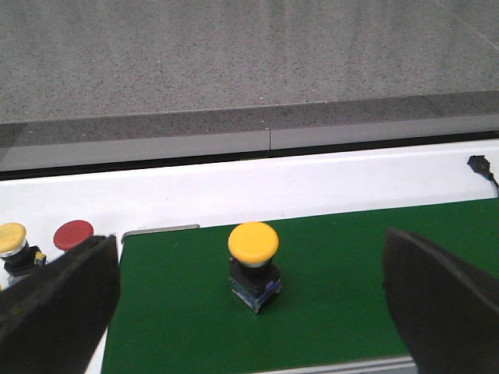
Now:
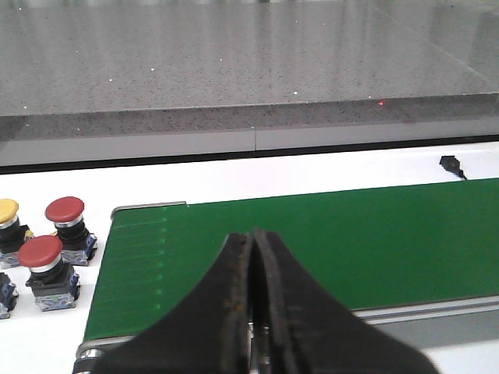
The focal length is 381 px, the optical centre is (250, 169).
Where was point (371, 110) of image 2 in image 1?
[396, 108]
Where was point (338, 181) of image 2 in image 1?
[359, 187]
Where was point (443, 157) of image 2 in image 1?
[471, 157]
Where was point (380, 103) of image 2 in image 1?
[406, 101]
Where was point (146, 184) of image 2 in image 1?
[157, 190]
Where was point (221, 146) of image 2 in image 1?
[233, 147]
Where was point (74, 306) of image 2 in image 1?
hidden
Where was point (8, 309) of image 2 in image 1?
hidden
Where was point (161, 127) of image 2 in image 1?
[171, 130]
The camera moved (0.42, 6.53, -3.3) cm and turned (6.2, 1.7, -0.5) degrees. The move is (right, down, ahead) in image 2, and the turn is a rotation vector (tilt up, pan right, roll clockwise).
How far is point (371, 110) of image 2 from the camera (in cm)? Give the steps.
Same point in image 1: (396, 108)
Lens distortion: small
Corrected for the turn = (396, 108) rotated by (-6.2, -1.7, 0.5) degrees = (382, 151)
Disparity in y = 151 - 110 = 41 px
Pixels from centre = 151 - 169 = -18 px
Depth = (focal length · move down - pixels from centre · move ahead) / disparity = (381 · 6.53 - (-18) · (-3.3)) / 41 = (2487.93 - 59.4) / 41 = 2428.53 / 41 = 59.2 cm
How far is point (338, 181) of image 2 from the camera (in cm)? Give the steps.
Same point in image 1: (359, 187)
Lens distortion: small
Corrected for the turn = (359, 187) rotated by (-6.2, -1.7, 0.5) degrees = (348, 229)
Disparity in y = 229 - 181 = 48 px
Pixels from centre = 229 - 169 = 60 px
Depth = (focal length · move down - pixels from centre · move ahead) / disparity = (381 · 6.53 - 60 · (-3.3)) / 48 = (2487.93 - (-198)) / 48 = 2685.93 / 48 = 56.0 cm
